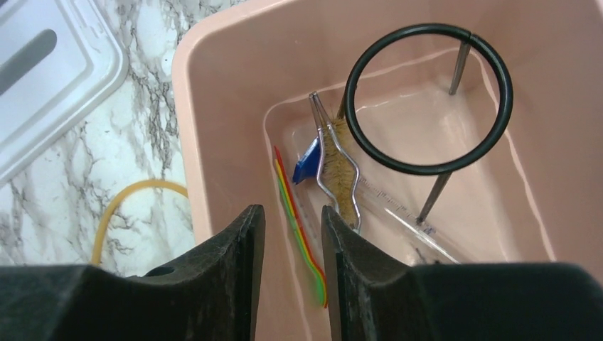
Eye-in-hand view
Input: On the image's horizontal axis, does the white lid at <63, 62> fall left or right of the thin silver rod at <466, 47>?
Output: left
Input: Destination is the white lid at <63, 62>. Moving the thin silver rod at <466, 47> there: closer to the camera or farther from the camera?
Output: farther
